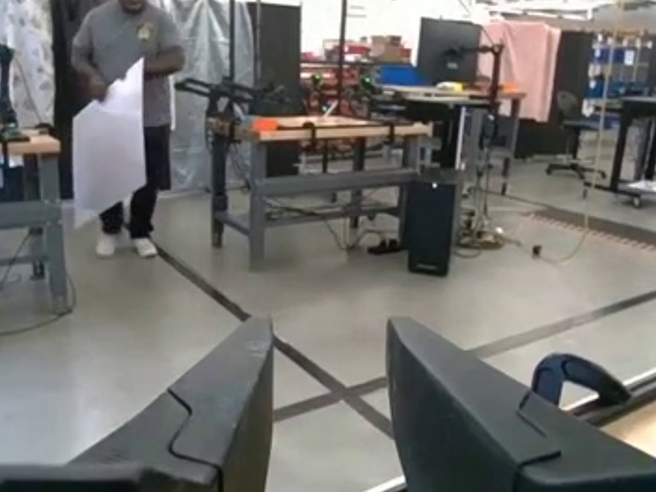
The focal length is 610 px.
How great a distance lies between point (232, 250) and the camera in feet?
13.428

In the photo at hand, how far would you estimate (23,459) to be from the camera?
74.15 inches

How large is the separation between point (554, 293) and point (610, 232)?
1584mm

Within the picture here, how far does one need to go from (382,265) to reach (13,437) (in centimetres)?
245.4

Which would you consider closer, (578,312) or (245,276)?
(578,312)

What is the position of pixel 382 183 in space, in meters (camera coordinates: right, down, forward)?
(0.342, -0.399, 3.906)

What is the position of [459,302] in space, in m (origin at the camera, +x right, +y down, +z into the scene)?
(0.711, 0.312, 3.375)

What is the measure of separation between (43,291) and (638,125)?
5.148 m

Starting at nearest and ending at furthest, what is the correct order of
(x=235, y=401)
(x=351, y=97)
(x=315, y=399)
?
(x=235, y=401) < (x=315, y=399) < (x=351, y=97)

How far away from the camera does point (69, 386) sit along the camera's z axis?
7.642 feet

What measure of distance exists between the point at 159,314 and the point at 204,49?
2.576 metres

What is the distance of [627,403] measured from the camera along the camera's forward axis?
668 mm

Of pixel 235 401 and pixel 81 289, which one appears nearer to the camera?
pixel 235 401

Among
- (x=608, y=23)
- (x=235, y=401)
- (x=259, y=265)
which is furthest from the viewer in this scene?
(x=608, y=23)

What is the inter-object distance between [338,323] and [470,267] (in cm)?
124.3

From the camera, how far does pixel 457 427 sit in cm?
7.5

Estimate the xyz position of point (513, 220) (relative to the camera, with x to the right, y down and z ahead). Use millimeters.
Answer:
(1487, -204, 5010)

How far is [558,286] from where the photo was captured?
3667 mm

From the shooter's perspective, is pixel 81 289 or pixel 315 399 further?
pixel 81 289

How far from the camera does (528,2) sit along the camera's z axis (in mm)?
5467

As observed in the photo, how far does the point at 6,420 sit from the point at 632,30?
18.554 feet

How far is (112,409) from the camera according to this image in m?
2.204

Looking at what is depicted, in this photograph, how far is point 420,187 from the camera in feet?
12.542
